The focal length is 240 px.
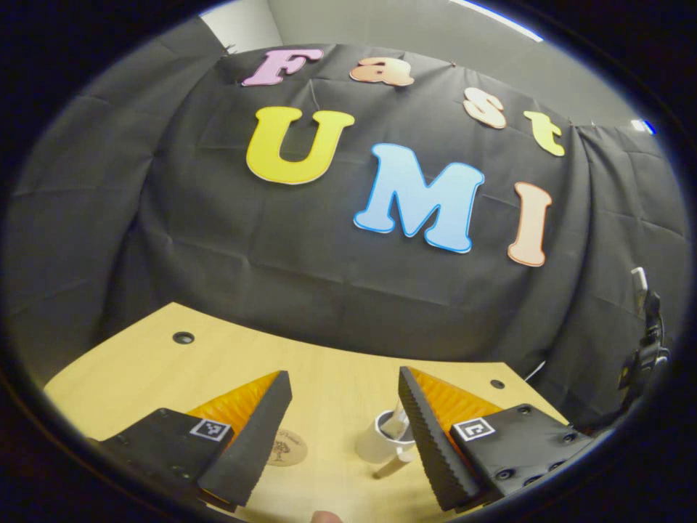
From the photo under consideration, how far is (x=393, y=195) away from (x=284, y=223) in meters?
0.386

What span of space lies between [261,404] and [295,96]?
111.7 cm

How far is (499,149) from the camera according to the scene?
0.705 m

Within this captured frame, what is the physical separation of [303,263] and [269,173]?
396 millimetres

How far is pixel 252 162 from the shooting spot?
29.65 inches

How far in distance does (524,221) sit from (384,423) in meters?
0.909

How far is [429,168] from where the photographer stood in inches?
29.11

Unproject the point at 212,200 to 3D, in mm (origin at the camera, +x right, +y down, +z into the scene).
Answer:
(-512, -263, 743)

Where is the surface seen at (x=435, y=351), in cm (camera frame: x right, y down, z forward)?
(33.3, 39.1, 78.4)

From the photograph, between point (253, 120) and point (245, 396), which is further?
point (253, 120)

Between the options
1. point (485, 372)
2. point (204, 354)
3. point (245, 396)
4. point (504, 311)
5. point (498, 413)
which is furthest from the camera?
point (504, 311)

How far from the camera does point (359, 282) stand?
77.5 centimetres

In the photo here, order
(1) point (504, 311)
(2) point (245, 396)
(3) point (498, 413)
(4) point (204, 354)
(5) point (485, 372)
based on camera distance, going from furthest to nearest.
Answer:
(1) point (504, 311) → (5) point (485, 372) → (4) point (204, 354) → (2) point (245, 396) → (3) point (498, 413)

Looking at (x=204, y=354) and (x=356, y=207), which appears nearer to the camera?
(x=204, y=354)

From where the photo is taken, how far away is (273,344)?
2.085 feet

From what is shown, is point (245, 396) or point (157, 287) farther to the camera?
point (157, 287)

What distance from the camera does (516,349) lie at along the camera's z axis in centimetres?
76.7

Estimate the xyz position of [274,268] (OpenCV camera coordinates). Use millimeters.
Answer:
(-257, 26, 773)

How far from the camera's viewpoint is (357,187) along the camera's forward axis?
76.0cm

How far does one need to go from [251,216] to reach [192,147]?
1.645ft

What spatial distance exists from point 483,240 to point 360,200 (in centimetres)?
47.0

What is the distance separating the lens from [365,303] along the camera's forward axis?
2.560 feet

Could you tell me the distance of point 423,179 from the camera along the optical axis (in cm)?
74.4
